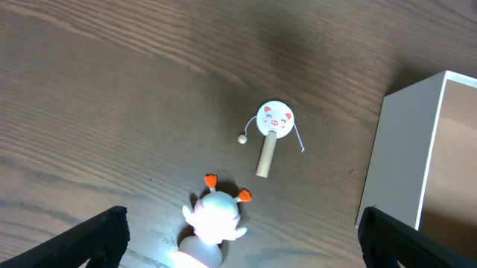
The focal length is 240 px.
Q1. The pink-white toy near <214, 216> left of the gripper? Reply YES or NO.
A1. YES

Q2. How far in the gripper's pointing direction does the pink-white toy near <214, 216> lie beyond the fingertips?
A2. 13.0 centimetres

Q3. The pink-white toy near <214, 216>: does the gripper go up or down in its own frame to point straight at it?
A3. down

